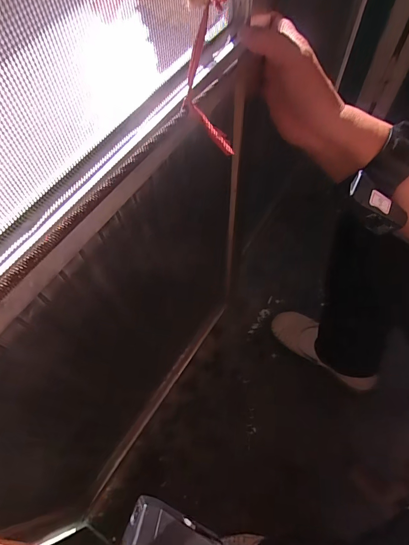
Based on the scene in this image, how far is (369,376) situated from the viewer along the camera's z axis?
683 mm

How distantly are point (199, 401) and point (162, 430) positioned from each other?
10.1 cm

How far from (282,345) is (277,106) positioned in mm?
597

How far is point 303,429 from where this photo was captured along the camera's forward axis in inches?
28.42

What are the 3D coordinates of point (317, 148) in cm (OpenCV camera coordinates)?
(10.5, -11.5, 32.6)

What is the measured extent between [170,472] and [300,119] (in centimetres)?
68.6

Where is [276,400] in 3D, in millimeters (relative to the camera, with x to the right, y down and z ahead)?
(157, 281, 757)

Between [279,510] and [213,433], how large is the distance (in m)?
0.185

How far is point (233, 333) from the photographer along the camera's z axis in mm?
836

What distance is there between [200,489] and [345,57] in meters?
0.992

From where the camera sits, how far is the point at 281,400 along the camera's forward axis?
754 mm

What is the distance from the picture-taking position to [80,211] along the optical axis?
0.192m

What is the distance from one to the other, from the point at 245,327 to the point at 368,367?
0.278m

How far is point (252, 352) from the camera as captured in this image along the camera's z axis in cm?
81.8

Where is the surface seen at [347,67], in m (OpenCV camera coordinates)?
(0.330, -0.472, 0.812)

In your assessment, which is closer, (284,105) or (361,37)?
(284,105)

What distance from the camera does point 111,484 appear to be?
0.696 m

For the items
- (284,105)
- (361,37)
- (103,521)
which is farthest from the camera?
(361,37)

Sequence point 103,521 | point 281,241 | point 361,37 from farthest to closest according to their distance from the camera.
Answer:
point 281,241, point 361,37, point 103,521

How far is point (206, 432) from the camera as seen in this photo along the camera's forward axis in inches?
29.16

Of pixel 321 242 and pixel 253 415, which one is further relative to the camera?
pixel 321 242

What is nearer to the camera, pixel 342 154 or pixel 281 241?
pixel 342 154

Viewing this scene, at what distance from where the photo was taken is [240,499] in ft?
2.205
